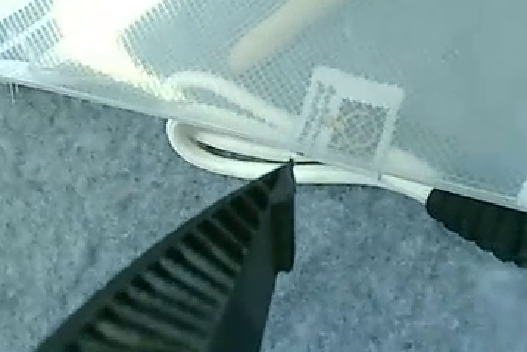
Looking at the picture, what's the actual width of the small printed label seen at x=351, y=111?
Just about 2.6 cm.
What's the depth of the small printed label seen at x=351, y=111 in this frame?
The small printed label seen at x=351, y=111 sits about 18.5 cm away.
